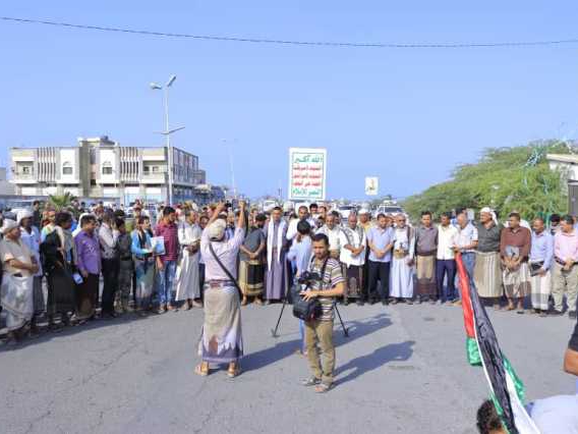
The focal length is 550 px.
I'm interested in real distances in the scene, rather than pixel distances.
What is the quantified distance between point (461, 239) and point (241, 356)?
630 centimetres

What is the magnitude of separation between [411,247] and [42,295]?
23.5ft

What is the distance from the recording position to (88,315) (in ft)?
30.6

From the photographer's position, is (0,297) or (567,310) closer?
(0,297)

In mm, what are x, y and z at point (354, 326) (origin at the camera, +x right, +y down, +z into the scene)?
(1099, 1833, 9294)

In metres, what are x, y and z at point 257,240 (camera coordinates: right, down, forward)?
(-0.64, 0.49, 11.33)

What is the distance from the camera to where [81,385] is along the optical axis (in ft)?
20.1

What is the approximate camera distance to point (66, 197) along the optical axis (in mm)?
31720

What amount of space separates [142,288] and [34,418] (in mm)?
4926

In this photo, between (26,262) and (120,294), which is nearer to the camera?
(26,262)

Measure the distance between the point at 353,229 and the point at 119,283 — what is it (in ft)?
15.7

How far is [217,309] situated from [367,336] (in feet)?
10.1

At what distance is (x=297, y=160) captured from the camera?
586 inches

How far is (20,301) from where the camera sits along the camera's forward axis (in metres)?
7.81

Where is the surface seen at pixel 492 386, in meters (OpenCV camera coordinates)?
(0.93, 0.77, 2.54)

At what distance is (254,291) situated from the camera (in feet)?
37.6

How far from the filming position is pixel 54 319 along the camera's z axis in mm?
9285

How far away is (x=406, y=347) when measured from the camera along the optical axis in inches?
308

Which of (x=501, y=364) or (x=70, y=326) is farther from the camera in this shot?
(x=70, y=326)

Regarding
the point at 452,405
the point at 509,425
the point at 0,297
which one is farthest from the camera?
the point at 0,297

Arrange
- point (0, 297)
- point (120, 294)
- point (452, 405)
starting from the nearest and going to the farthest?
point (452, 405), point (0, 297), point (120, 294)

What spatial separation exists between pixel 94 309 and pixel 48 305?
0.95 metres

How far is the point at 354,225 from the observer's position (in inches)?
459
